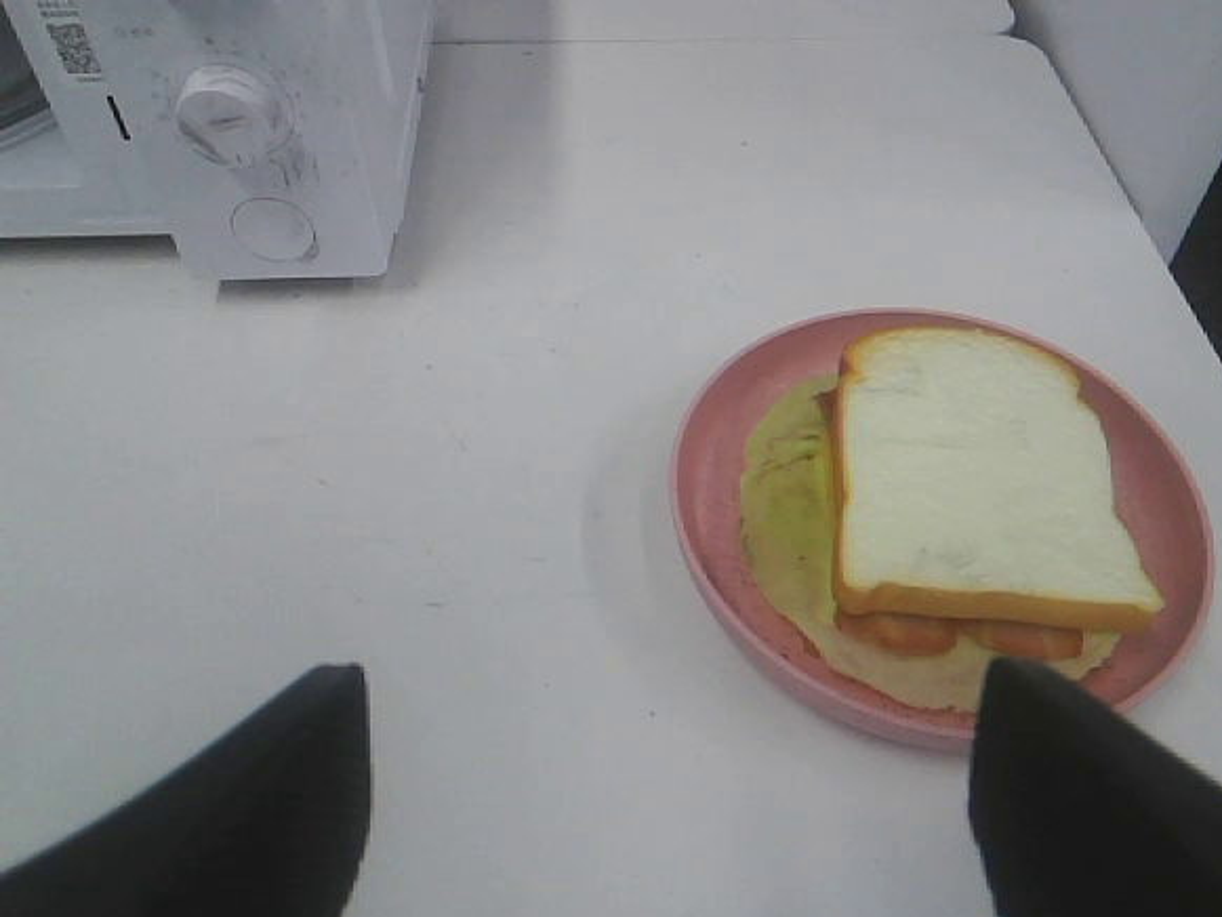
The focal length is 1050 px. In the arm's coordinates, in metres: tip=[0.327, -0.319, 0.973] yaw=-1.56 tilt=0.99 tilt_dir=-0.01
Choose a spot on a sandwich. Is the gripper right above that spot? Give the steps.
Sandwich: pixel (981, 486)
Spot straight below the gripper: below the image
Gap right in the image ≈ 0.126 m
Gap up in the image ≈ 0.174 m
Image right, in the arm's axes = (cos(yaw), sin(yaw)) = (cos(-1.56), sin(-1.56)) = (0.011, -1.000)
Image up, in the arm's axes = (-sin(yaw), cos(yaw)) = (1.000, 0.011)
Move = gap right × image right + gap up × image up = 0.126 × (0.011, -1.000) + 0.174 × (1.000, 0.011) = (0.175, -0.124) m
Target = tip + move = (0.327, -0.319) + (0.175, -0.124) = (0.502, -0.443) m
Distance to move = √(0.175² + (-0.124)²) = 0.214 m
Lined up (within 0.02 m)? 0.214 ≥ 0.02, so no
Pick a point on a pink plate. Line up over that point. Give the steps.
Pink plate: pixel (716, 453)
Spot straight below the gripper: below the image
Gap right in the image ≈ 0.034 m
Gap up in the image ≈ 0.218 m
Image right, in the arm's axes = (cos(yaw), sin(yaw)) = (cos(-1.56), sin(-1.56)) = (0.011, -1.000)
Image up, in the arm's axes = (-sin(yaw), cos(yaw)) = (1.000, 0.011)
Move = gap right × image right + gap up × image up = 0.034 × (0.011, -1.000) + 0.218 × (1.000, 0.011) = (0.218, -0.032) m
Target = tip + move = (0.327, -0.319) + (0.218, -0.032) = (0.545, -0.351) m
Distance to move = √(0.218² + (-0.032)²) = 0.220 m
Lined up before the move (within 0.02 m)? 0.220 ≥ 0.02, so no
